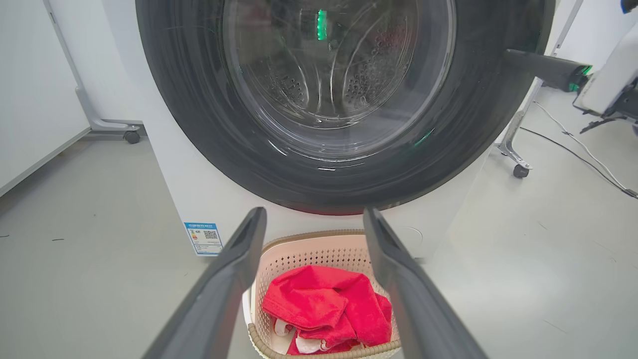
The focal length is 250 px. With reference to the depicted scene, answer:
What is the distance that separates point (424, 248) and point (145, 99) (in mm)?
629

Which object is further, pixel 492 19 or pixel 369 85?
pixel 369 85

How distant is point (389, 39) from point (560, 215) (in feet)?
3.076

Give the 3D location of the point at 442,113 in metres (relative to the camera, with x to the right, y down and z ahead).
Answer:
(0.182, -0.091, 0.359)

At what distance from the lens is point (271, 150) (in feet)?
1.292

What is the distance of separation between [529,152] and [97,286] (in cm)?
175.7

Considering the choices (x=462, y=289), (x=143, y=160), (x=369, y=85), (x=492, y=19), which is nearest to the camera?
(x=492, y=19)

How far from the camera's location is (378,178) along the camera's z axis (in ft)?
1.340

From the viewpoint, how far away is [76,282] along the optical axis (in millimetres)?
517

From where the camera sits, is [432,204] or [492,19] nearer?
[492,19]

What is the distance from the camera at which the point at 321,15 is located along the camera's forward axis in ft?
1.143

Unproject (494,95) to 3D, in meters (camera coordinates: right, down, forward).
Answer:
(0.236, -0.108, 0.324)

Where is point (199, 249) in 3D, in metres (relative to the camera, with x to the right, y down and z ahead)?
(-0.279, 0.174, 0.571)

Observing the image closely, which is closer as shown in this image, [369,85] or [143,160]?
[369,85]

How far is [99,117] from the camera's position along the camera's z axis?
908 millimetres

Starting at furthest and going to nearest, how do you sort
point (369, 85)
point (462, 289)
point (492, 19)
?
point (462, 289), point (369, 85), point (492, 19)

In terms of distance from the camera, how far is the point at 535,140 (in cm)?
137.2

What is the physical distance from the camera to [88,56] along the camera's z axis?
0.773 meters

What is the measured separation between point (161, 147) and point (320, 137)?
0.273m

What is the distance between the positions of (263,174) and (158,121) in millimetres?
187

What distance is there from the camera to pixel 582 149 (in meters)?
1.319

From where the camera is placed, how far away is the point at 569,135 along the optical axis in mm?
1486

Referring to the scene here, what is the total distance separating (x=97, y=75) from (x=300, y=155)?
0.892 metres
